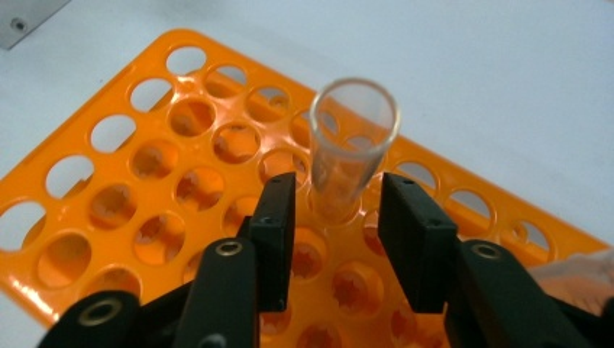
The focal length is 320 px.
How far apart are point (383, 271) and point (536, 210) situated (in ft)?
0.21

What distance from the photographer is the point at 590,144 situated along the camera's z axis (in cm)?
18.4

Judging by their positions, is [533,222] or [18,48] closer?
[533,222]

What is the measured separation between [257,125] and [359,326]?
83 mm

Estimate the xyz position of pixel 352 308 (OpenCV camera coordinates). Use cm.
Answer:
(1.5, 4.4, 10.4)

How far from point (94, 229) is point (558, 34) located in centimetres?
29.7

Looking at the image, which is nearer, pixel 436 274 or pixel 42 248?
pixel 436 274

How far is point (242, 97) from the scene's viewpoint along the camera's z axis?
13.3 cm

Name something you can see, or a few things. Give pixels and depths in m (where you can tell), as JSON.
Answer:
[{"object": "clear open-topped tube", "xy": [352, 137]}, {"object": "orange rack", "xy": [144, 180], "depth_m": 0.118}]

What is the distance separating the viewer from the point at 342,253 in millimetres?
109

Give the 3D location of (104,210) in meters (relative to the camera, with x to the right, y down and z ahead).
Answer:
(-0.074, 0.014, 0.115)

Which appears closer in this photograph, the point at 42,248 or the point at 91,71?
the point at 42,248

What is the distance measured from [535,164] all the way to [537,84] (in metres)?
0.06

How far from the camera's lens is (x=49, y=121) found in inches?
7.18

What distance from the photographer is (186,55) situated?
0.668ft

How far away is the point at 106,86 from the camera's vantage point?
13.4cm

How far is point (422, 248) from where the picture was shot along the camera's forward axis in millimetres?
67

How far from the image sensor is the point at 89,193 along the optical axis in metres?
0.12
